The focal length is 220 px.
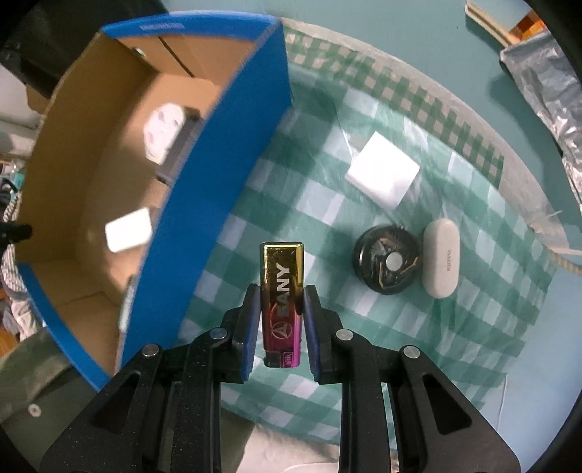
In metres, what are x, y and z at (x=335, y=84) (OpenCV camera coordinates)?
(0.055, -0.154, 0.187)

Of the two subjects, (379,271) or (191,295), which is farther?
(191,295)

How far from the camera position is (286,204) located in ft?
0.65

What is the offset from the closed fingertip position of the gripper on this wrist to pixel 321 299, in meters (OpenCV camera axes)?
(0.035, 0.022, 0.070)

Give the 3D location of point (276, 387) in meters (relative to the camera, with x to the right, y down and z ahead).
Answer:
(-0.005, 0.167, 0.206)

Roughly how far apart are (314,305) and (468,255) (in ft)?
0.68

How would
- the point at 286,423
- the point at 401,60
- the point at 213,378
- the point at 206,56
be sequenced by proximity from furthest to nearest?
the point at 401,60 > the point at 286,423 > the point at 206,56 > the point at 213,378

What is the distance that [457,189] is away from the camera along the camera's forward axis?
0.18m

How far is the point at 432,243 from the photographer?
168mm

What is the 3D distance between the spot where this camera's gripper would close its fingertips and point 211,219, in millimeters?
82

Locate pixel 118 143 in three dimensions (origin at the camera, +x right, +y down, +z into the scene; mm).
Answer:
(-210, -117, 213)

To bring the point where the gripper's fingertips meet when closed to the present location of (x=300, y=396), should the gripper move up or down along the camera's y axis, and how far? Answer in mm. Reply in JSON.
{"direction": "down", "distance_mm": 144}

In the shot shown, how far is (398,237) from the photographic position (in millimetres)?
167

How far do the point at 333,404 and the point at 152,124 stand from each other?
0.37m

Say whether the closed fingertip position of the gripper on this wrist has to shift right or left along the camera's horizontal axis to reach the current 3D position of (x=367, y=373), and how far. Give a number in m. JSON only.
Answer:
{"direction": "right", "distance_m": 0.025}

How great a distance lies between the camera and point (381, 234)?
0.17 meters

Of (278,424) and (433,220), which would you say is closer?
(433,220)

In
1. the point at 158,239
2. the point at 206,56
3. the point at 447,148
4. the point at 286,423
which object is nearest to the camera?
the point at 158,239

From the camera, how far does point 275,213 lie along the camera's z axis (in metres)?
0.20

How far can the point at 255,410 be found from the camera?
8.23 inches

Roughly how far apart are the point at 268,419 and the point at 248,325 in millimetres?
229

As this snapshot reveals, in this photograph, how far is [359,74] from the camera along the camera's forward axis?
1.574 feet

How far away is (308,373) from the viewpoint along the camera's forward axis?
0.20 meters

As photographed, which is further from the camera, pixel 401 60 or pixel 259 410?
pixel 401 60

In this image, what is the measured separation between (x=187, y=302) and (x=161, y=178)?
0.394 feet

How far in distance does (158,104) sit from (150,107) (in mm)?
14

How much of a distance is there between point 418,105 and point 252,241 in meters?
0.63
